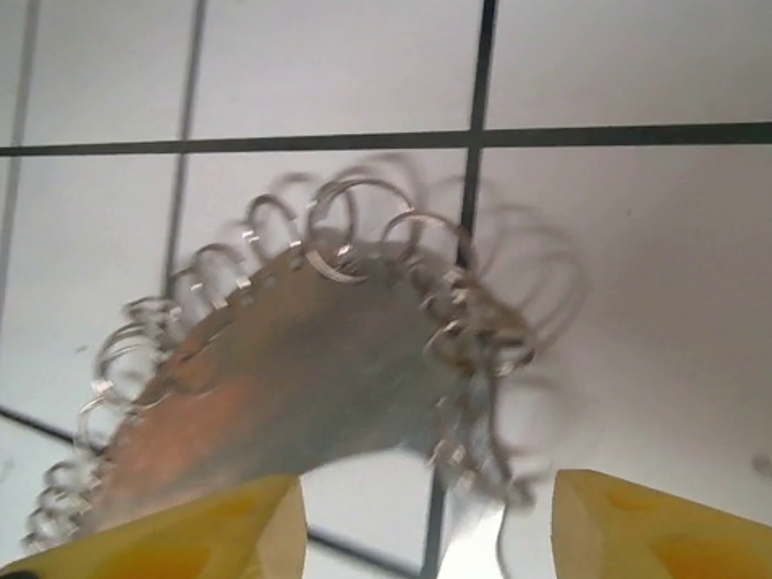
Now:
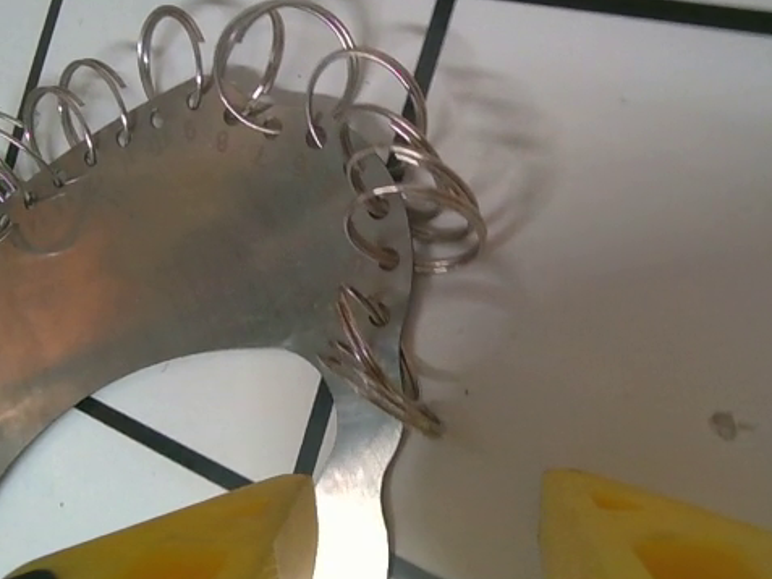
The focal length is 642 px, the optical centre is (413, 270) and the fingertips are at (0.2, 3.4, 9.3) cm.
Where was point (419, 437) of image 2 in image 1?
[518, 510]
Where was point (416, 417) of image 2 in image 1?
[512, 493]
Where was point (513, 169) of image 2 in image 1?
[551, 281]
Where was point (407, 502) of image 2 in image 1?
[519, 566]
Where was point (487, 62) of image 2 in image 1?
[515, 198]
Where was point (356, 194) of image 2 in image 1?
[433, 325]
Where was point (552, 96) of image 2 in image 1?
[570, 218]
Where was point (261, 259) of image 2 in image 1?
[368, 381]
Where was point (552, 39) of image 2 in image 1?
[563, 172]
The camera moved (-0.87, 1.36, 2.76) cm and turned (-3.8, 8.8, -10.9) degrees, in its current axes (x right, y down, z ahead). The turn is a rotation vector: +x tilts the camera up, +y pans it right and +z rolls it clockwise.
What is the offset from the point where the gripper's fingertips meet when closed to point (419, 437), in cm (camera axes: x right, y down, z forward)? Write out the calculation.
Match in image 1: (518, 510)
Lens distortion: small
Without the rotation = (518, 510) rotated by (3.8, -8.8, 10.9) degrees = (376, 467)
Parallax in x = 376 - 419 = -43 px
Pixels from centre = 376 - 413 = -37 px
Depth = (focal length × move right - pixels from centre × move ahead) / parallax = (642 × (-0.87) - (-37) × 2.76) / (-43) = (-558.54 - (-102.12)) / (-43) = -456.42 / (-43) = 10.6 cm
Right of the camera = (x - centre x) × depth / focal length = (419 - 413) × 10.6 / 642 = 0.1 cm
Down from the camera = (y - centre y) × depth / focal length = (437 - 270) × 10.6 / 642 = 2.8 cm
From the fingertips = (right, down, depth) - fingertips = (0.1, 2.8, 10.6) - (0.2, 3.4, 9.3) = (-0.1, -0.6, 1.3) cm
Between the fingers? maybe
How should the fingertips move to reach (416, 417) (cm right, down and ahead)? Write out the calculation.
Match in image 1: (512, 493)
Lens distortion: small
Without the rotation = (512, 493) rotated by (3.8, -8.8, 10.9) degrees = (374, 450)
Parallax in x = 374 - 416 = -42 px
Pixels from centre = 374 - 413 = -39 px
Depth = (focal length × move right - pixels from centre × move ahead) / parallax = (642 × (-0.87) - (-39) × 2.76) / (-42) = (-558.54 - (-107.64)) / (-42) = -450.9 / (-42) = 10.7 cm
Right of the camera = (x - centre x) × depth / focal length = (416 - 413) × 10.7 / 642 = 0.0 cm
Down from the camera = (y - centre y) × depth / focal length = (417 - 270) × 10.7 / 642 = 2.4 cm
From the fingertips = (right, down, depth) - fingertips = (0.0, 2.4, 10.7) - (0.2, 3.4, 9.3) = (-0.2, -1.0, 1.4) cm
Between the fingers? no
